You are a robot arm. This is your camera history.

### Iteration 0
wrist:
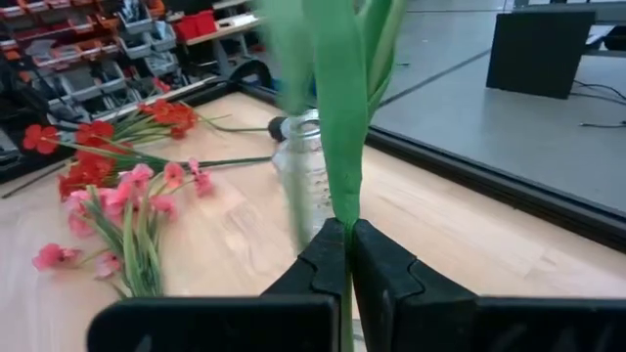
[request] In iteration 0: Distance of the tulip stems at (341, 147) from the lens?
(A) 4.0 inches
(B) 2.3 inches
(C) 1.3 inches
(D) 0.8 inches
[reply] (A) 4.0 inches

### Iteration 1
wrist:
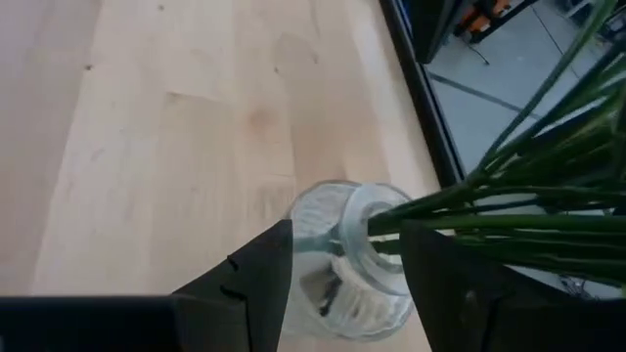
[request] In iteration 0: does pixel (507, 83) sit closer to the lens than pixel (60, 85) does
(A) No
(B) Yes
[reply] (A) No

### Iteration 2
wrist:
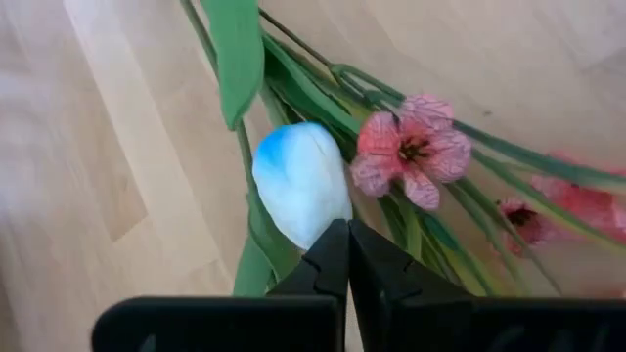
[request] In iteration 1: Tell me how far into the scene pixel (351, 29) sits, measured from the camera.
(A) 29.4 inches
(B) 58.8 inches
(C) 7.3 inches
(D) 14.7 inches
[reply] (D) 14.7 inches
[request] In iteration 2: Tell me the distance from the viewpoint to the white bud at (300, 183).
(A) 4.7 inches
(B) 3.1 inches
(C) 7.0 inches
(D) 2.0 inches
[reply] (A) 4.7 inches
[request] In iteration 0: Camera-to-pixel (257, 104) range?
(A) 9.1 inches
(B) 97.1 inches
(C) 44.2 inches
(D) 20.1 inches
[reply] (D) 20.1 inches
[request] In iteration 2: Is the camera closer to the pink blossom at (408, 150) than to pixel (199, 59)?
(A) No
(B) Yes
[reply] (B) Yes
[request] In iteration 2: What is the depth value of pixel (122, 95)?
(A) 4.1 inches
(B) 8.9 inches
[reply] (B) 8.9 inches
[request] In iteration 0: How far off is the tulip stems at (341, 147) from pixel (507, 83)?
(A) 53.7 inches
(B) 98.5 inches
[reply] (B) 98.5 inches
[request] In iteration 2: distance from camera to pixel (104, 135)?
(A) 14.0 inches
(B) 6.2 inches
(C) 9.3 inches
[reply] (C) 9.3 inches
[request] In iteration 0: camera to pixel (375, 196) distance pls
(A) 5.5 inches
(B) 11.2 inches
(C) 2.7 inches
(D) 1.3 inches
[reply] (B) 11.2 inches
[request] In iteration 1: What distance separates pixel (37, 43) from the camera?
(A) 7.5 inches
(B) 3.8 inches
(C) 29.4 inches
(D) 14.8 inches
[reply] (A) 7.5 inches
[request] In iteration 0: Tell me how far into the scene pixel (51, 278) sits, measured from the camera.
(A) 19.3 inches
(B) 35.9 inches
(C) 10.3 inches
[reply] (C) 10.3 inches
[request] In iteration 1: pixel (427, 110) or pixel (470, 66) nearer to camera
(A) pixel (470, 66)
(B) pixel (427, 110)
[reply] (B) pixel (427, 110)
